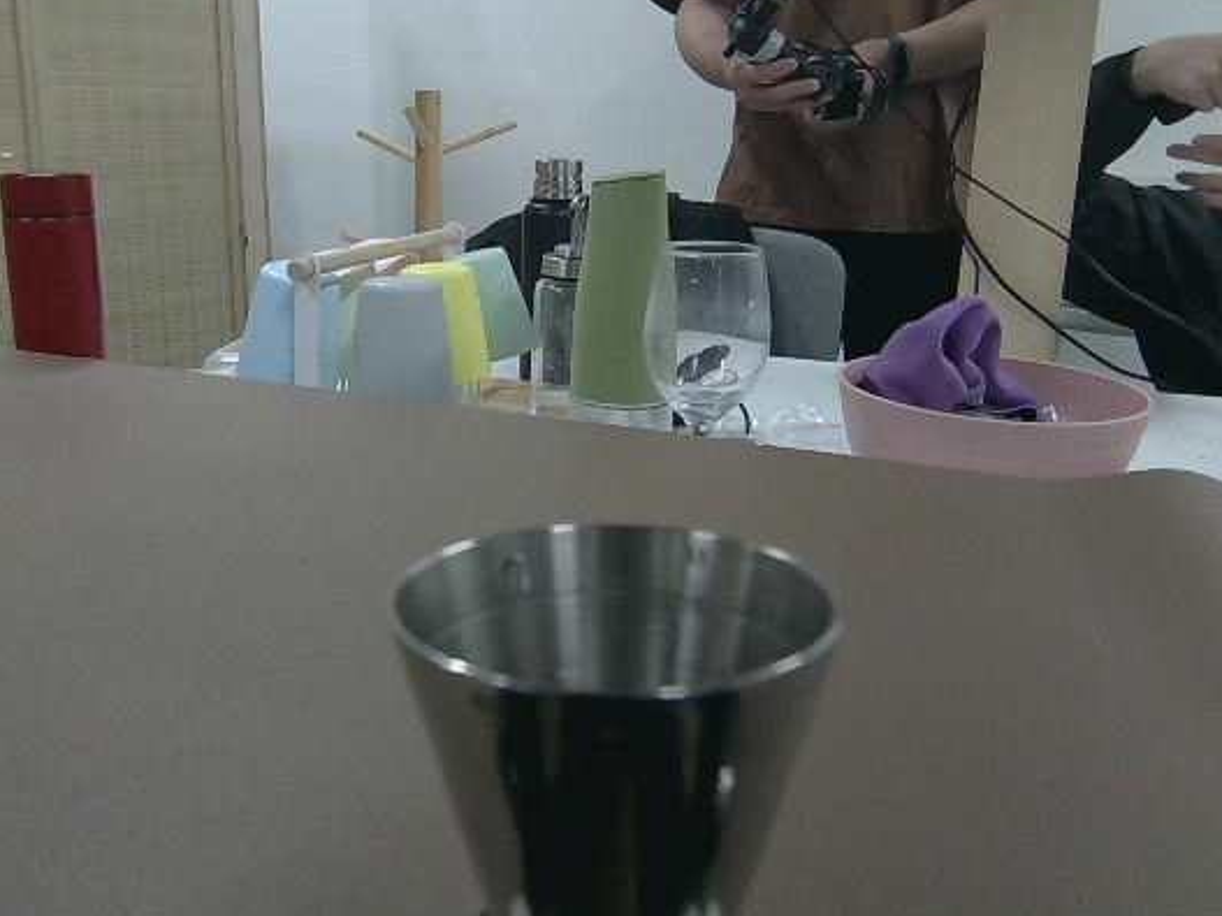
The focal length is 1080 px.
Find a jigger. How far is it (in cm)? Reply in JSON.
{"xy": [627, 801], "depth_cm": 14.0}
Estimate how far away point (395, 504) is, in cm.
48.0
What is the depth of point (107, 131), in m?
1.693
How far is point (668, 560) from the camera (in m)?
0.198
